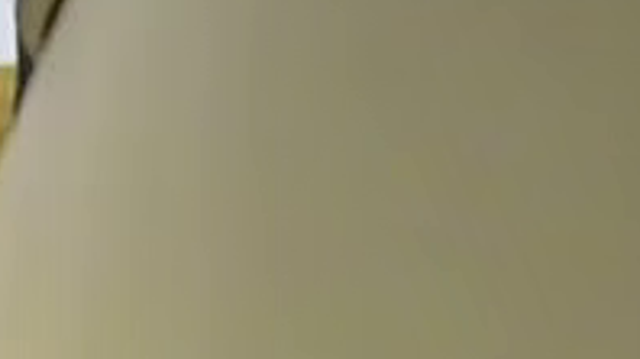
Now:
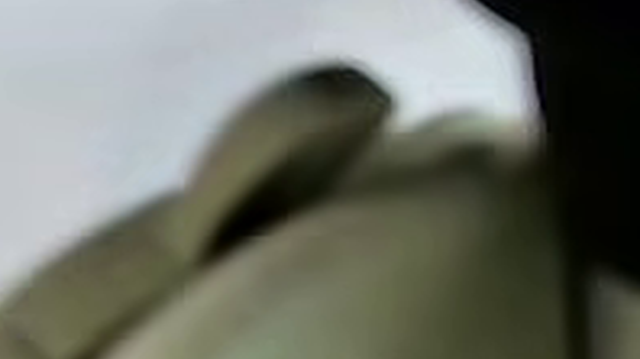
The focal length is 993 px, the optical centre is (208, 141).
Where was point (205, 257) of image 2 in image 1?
moved
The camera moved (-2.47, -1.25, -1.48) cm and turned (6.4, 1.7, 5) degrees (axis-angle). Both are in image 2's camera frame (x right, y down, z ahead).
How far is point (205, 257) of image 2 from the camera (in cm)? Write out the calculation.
Same point in image 1: it moved, so can't triangulate
Depth ≈ 7.4 cm
